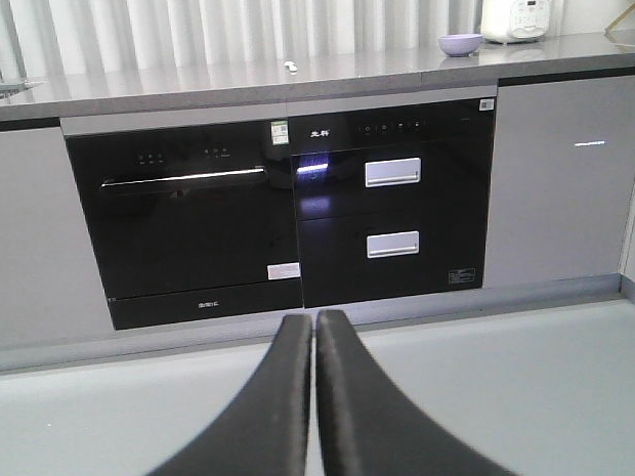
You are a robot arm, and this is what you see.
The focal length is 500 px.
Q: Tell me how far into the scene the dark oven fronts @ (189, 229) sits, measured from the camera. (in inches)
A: 57.9 inches
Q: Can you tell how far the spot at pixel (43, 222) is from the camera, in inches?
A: 55.2 inches
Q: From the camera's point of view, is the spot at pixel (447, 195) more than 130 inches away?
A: no
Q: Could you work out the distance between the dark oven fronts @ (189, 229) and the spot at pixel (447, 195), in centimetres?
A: 76.8 centimetres
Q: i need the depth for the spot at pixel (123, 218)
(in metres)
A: 1.427 metres
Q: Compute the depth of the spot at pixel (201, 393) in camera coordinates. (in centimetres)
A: 147.7 centimetres
